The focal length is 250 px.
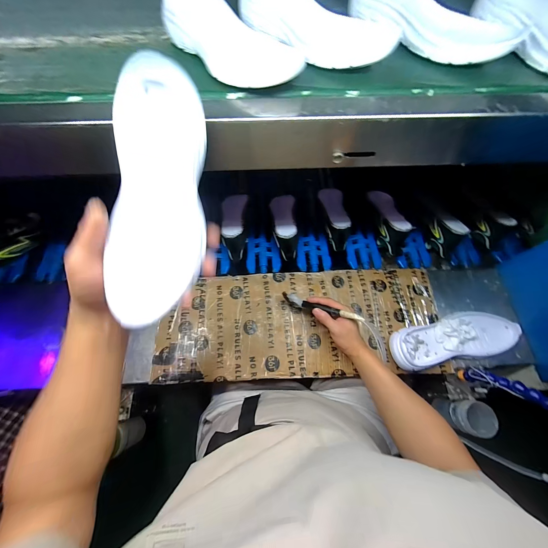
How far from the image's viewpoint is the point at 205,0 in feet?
1.055

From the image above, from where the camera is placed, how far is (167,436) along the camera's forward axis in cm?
70.0

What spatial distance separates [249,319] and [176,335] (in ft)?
0.562

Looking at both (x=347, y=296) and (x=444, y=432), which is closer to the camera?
(x=444, y=432)

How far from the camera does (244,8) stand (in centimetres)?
34.8

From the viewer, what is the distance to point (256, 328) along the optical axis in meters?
0.568

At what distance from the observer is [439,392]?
61.1cm

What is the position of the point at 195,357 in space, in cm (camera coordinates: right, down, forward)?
(-17.4, 18.6, 54.4)

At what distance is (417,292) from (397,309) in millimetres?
77

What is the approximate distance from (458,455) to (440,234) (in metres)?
0.499

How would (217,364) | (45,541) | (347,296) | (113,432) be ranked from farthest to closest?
(347,296) → (217,364) → (113,432) → (45,541)

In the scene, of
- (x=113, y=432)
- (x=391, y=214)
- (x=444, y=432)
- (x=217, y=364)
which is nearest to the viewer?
(x=113, y=432)

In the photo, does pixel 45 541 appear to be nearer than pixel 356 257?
Yes

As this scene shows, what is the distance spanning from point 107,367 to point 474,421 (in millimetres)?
742

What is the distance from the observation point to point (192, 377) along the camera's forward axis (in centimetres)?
52.9

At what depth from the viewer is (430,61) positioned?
33.9 cm

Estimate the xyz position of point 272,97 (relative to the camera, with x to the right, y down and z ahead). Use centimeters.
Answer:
(-0.2, -22.1, 30.8)

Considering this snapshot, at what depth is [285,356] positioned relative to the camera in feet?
1.796

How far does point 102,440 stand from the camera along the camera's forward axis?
295mm

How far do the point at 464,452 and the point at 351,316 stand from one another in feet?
0.829

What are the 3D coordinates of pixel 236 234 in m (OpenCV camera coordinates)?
(-0.092, -0.096, 0.601)

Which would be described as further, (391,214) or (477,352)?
(391,214)

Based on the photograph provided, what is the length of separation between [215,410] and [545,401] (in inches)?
23.63
